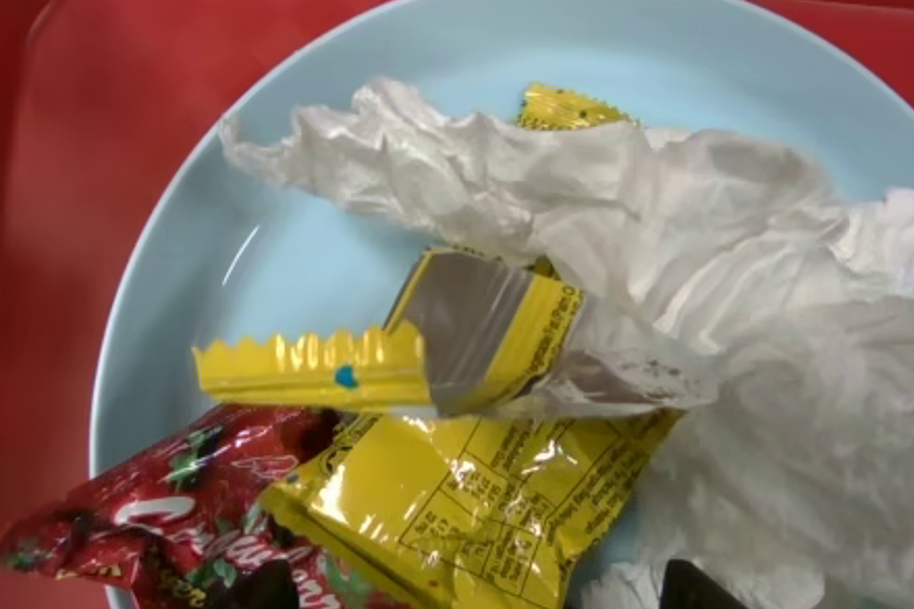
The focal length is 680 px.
Seen through the front of a slide of this image, which side holds the red wrapper seen at x=158, y=531, right or left?
Answer:
left
To slip past the red serving tray seen at x=65, y=82 without contact, should the gripper travel along the right or left part of the frame?
Answer:
right
Which direction, left or right, would you tug the red wrapper seen at x=158, y=531 to get it nearer the middle of the image?
Answer:
right
